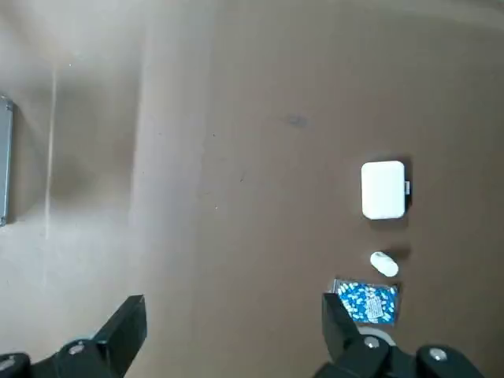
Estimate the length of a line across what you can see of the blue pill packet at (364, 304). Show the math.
Actual span ≈ 8.1 cm
Edge pixels: (362, 322), (367, 283)
Span in the image = √((367 − 362)² + (322 − 283)²) = 39 px
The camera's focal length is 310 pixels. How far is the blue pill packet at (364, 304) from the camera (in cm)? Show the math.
Depth = focal length × actual span ÷ span in the image = 310 × 8.1 ÷ 39 = 64.4 cm
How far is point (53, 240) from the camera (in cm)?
61.0
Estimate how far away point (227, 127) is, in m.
0.587
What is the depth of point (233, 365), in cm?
64.2
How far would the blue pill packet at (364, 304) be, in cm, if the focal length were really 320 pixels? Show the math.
Depth = focal length × actual span ÷ span in the image = 320 × 8.1 ÷ 39 = 66.5 cm
